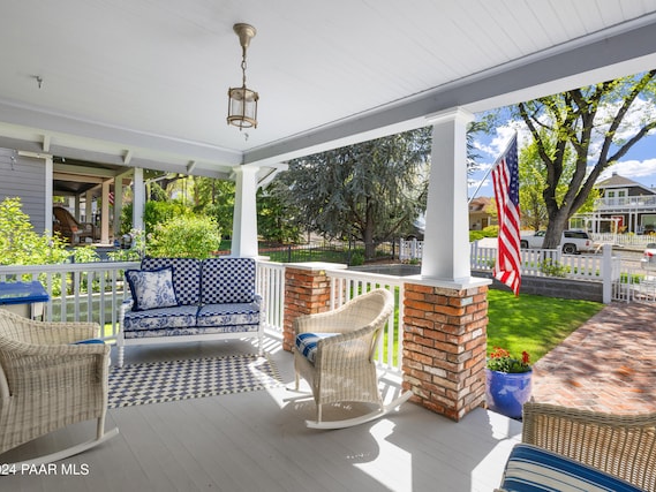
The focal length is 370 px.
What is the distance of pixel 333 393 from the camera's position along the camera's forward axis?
8.66ft

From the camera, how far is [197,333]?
3.97 m

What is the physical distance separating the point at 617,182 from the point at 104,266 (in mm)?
36430

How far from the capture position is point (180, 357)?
13.6 ft

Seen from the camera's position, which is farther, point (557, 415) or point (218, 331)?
point (218, 331)

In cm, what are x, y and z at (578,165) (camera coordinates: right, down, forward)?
(642, -207, 924)

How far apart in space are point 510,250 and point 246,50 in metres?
2.51

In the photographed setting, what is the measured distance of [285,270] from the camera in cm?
447

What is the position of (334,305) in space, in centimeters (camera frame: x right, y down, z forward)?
(8, 68, 418)

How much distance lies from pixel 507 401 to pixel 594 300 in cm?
633

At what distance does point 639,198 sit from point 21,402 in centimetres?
3265

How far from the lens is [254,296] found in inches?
181

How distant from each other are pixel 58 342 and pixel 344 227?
10.8 metres

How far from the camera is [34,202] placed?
8.00m

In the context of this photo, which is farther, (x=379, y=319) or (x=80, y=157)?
(x=80, y=157)

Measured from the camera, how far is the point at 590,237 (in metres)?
15.0

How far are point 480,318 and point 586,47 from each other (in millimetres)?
2044

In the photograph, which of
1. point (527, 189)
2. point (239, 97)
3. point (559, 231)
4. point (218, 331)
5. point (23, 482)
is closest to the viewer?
point (23, 482)

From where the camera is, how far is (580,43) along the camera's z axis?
93.2 inches

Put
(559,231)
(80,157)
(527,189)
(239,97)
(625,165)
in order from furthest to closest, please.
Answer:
(625,165) > (527,189) > (559,231) > (80,157) > (239,97)

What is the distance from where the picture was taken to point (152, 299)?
13.6ft

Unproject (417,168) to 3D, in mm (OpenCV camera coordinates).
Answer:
(3089, -2644, 12583)
